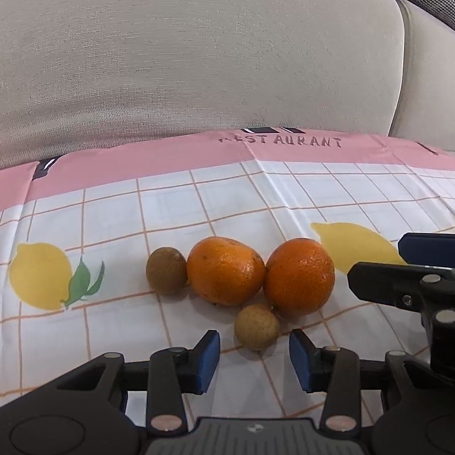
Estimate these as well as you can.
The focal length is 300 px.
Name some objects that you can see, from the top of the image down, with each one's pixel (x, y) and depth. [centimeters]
1. small brown round fruit: [166, 267]; 17.3 cm
2. small brown round fruit: [256, 328]; 16.0 cm

